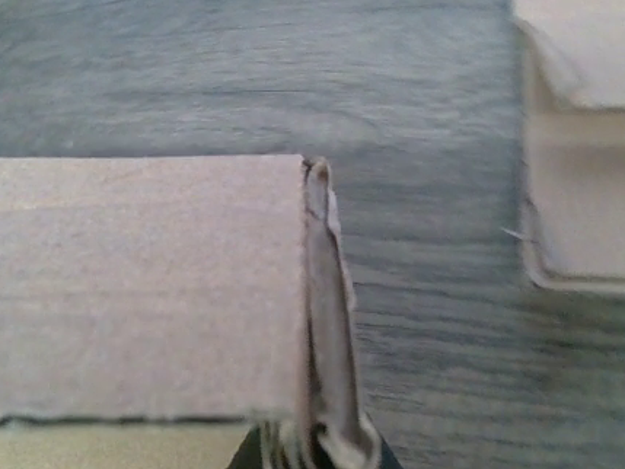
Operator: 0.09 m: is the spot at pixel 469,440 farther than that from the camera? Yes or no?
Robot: Yes
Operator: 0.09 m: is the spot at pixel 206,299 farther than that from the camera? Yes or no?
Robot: No
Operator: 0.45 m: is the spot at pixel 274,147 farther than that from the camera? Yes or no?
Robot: No
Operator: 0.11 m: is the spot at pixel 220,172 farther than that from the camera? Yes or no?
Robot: No
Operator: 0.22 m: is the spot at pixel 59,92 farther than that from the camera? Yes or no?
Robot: Yes
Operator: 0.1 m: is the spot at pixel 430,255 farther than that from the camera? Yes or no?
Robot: Yes
